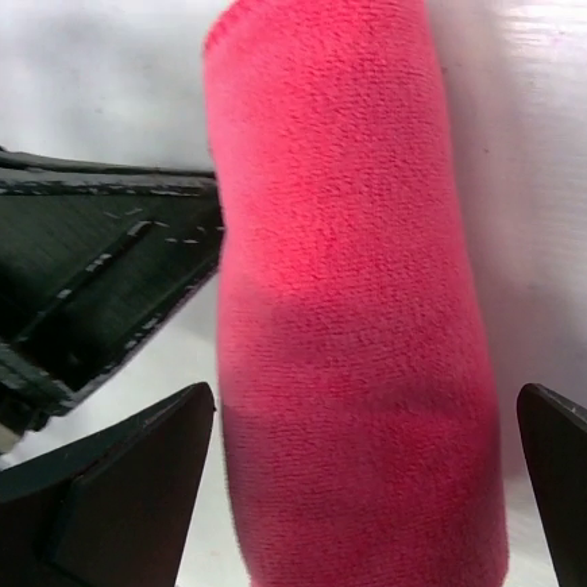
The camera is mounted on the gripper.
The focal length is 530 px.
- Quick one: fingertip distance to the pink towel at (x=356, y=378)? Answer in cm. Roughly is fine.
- about 3 centimetres
